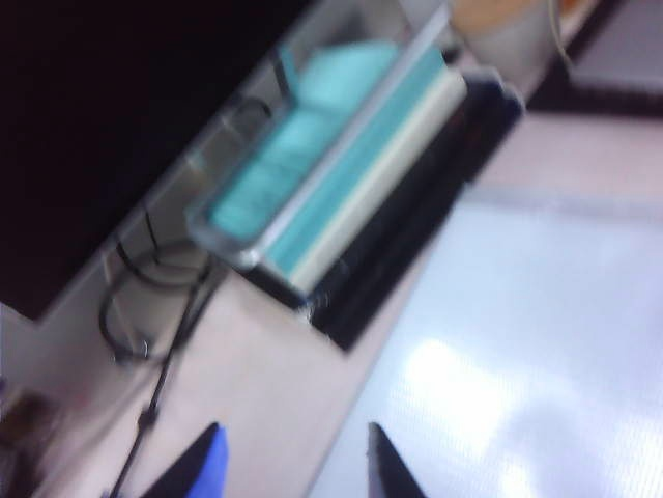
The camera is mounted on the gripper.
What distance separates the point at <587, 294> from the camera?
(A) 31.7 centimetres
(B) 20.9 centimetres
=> A
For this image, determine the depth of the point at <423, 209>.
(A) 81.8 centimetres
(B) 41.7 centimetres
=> B
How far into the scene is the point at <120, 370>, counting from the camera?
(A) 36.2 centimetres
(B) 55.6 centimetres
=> B
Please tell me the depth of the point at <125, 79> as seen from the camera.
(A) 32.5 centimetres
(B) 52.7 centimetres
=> A
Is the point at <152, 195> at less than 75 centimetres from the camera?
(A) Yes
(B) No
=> A
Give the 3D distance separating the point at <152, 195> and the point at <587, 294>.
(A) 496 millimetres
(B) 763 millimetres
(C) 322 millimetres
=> C
